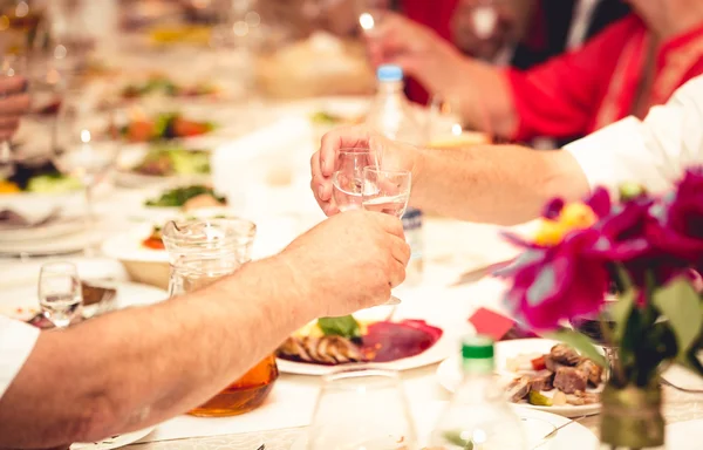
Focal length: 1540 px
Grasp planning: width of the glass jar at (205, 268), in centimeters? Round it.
About 9 cm.
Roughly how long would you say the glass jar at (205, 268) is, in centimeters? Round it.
About 20 cm.
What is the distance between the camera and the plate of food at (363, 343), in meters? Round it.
About 1.75 m.
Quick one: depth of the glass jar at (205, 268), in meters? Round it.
About 1.60 m.
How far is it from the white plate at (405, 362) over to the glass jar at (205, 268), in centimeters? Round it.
About 25 cm.
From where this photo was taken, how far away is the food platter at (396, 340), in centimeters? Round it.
About 176 cm.
